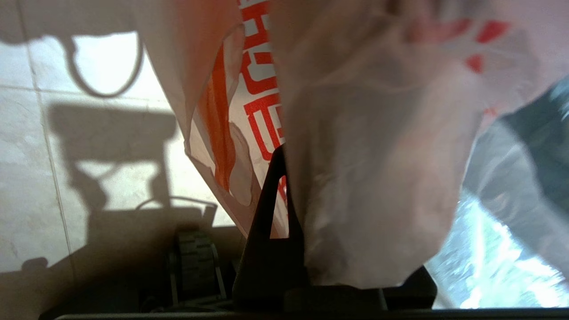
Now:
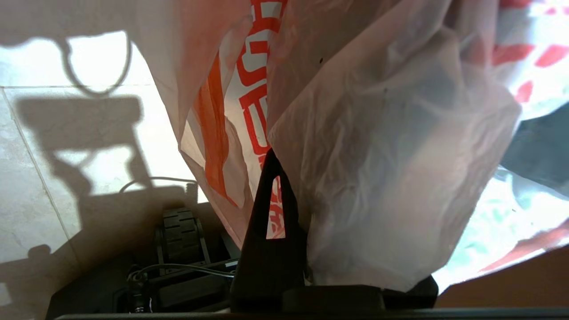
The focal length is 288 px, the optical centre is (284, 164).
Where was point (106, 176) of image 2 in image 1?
[125, 192]
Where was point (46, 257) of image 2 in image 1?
[41, 270]
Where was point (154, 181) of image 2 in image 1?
[172, 201]
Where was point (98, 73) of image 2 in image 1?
[143, 86]
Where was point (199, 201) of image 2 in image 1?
[214, 224]
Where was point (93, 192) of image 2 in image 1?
[108, 207]
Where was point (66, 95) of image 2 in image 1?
[104, 105]
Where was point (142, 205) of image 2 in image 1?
[155, 224]
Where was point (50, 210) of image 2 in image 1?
[57, 221]
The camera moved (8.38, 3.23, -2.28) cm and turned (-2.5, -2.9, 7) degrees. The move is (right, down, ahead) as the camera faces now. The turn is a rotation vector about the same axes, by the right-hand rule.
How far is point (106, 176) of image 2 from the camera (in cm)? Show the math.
In image 1: (125, 192)
Lens distortion: small
Without the rotation = (125, 192) rotated by (2.5, 2.9, -7) degrees = (148, 197)
Shift in x = 148 − 106 = 42 px
Pixels from centre = 148 − 284 = -136 px
Depth = (focal length × move right − pixels from centre × move ahead) / shift = (288 × 8.38 − (-136) × (-2.28)) / 42 = (2413.44 − 310.08) / 42 = 2103.36 / 42 = 50.1 cm
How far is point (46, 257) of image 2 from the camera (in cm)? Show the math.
In image 1: (41, 270)
Lens distortion: small
Without the rotation = (41, 270) rotated by (2.5, 2.9, -7) degrees = (82, 278)
Shift in x = 82 − 46 = 36 px
Pixels from centre = 82 − 284 = -202 px
Depth = (focal length × move right − pixels from centre × move ahead) / shift = (288 × 8.38 − (-202) × (-2.28)) / 36 = (2413.44 − 460.56) / 36 = 1952.88 / 36 = 54.2 cm
